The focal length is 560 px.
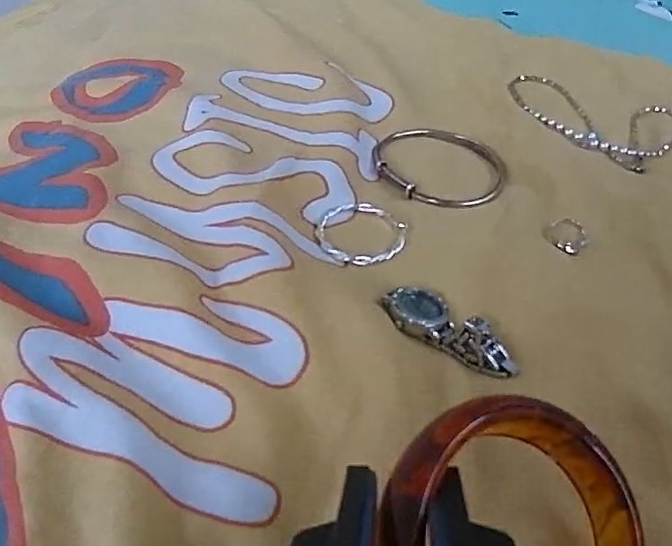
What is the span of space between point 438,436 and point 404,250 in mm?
124

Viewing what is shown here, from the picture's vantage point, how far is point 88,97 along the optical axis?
0.35 meters

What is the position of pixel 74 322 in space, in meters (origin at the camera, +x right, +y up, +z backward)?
(-0.101, -0.017, -0.198)

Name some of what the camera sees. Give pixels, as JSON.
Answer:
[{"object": "amber bangle", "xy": [594, 498]}]

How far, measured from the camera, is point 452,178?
0.899ft

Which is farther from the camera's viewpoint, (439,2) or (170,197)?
(439,2)

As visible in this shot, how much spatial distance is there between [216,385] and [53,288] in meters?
0.09

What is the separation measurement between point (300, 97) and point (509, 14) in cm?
23.7

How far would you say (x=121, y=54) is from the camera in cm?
39.5

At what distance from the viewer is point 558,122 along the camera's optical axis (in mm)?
309

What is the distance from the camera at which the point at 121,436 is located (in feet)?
0.54

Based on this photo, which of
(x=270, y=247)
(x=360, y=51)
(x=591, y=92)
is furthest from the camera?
(x=360, y=51)

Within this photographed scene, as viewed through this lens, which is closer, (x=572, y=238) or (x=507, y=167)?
(x=572, y=238)

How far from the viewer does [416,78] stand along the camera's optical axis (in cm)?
34.1

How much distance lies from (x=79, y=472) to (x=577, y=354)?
0.583ft

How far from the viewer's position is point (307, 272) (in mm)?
217

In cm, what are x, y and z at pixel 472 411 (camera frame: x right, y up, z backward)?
(3.2, -3.3, -12.6)

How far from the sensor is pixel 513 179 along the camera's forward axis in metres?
0.27
